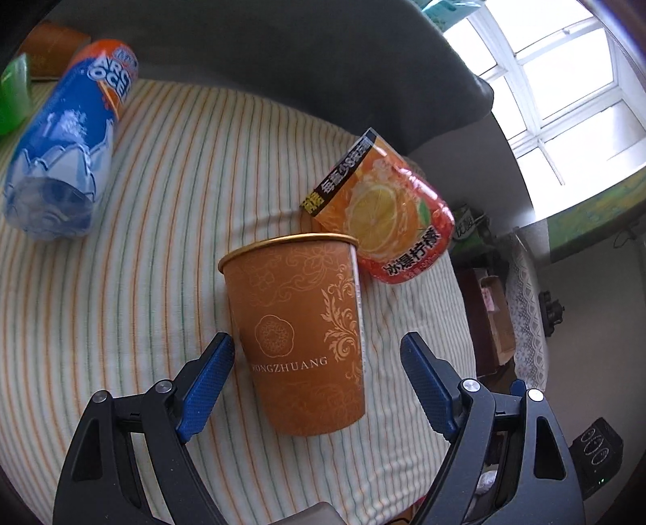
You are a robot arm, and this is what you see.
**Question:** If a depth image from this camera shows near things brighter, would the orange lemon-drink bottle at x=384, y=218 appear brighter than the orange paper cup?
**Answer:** No.

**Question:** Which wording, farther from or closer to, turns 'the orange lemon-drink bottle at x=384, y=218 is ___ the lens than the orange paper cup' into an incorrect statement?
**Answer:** Closer to.

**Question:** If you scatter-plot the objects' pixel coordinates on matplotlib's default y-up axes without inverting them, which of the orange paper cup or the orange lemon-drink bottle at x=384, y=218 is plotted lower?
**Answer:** The orange lemon-drink bottle.

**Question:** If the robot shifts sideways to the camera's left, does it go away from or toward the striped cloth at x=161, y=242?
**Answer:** Toward.

